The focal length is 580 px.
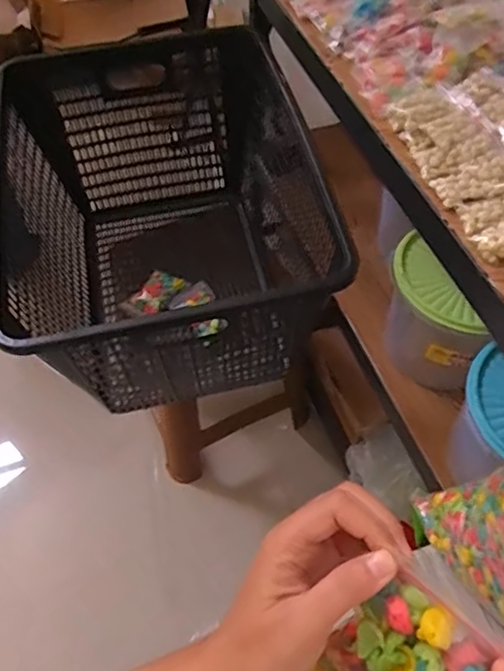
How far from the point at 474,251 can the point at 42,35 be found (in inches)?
92.02

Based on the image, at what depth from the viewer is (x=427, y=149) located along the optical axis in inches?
26.55

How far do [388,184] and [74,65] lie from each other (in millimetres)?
559

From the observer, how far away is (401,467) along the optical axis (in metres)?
1.074

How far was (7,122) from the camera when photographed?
882 millimetres

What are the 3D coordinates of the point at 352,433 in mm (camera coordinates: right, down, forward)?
(223, 217, 1289)

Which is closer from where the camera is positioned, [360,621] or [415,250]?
[360,621]

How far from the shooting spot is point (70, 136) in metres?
1.038

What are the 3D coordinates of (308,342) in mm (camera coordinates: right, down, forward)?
(119, 14, 1231)

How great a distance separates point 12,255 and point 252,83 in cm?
55.4

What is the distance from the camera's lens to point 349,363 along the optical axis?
1269 mm

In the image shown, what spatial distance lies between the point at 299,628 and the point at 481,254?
1.498ft

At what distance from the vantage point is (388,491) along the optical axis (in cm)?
108.2

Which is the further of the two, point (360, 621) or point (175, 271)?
point (175, 271)

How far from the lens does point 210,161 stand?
3.818ft

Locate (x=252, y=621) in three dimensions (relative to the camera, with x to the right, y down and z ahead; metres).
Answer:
(0.000, 0.130, 0.266)

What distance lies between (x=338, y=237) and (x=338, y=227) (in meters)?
0.012

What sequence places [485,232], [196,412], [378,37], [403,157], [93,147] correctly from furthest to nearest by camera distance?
[196,412]
[93,147]
[378,37]
[403,157]
[485,232]

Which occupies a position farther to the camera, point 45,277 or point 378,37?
point 45,277

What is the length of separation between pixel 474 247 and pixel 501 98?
0.704ft

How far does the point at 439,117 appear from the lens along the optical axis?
0.681 metres

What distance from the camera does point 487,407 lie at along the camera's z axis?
70.6cm

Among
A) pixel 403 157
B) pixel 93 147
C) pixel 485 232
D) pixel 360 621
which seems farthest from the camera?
pixel 93 147
